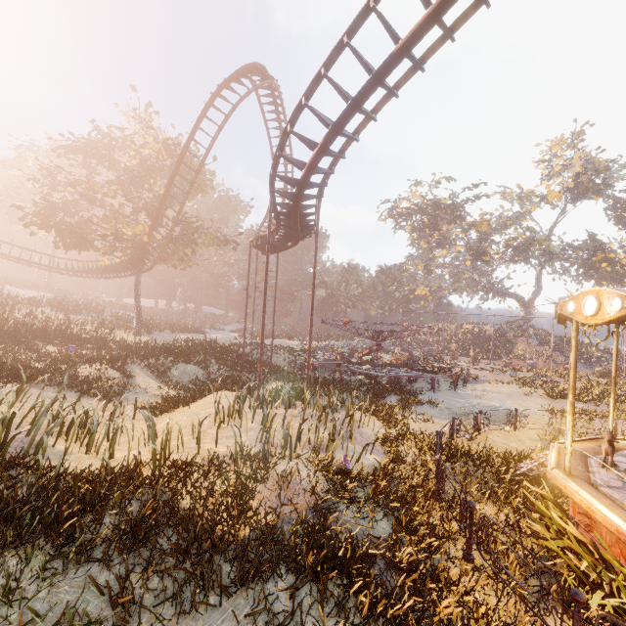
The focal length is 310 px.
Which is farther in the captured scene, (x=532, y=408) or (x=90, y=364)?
(x=532, y=408)

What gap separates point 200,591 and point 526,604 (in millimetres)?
4851

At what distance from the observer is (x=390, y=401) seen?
52.0 ft

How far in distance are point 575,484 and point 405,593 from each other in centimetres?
384

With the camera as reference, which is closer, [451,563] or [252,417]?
[451,563]

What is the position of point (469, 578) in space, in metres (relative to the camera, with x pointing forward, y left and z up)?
(5.80, -2.91, -4.92)

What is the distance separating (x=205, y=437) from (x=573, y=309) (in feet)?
31.6

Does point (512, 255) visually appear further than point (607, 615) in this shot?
Yes

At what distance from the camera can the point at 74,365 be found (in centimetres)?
1424

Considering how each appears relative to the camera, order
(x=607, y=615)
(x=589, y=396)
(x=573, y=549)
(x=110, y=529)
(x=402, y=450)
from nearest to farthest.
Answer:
(x=607, y=615) < (x=110, y=529) < (x=573, y=549) < (x=402, y=450) < (x=589, y=396)

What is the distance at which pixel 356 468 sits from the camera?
888 cm

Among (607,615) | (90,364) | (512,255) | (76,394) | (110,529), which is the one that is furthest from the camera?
(512,255)

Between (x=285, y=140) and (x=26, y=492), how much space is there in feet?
37.9

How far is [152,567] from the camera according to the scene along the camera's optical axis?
4406 millimetres

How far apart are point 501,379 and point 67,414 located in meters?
28.9

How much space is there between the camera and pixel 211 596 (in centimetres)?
426

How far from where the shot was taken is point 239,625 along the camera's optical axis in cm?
381

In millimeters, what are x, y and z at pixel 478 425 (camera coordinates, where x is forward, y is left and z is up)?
(11914, -6311, -4300)

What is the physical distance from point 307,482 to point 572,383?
19.8 ft

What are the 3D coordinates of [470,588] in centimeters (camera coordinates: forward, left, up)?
(559, -282, -492)

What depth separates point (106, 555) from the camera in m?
4.60

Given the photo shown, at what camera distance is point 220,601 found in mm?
4043

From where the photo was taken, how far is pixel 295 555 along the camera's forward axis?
185 inches
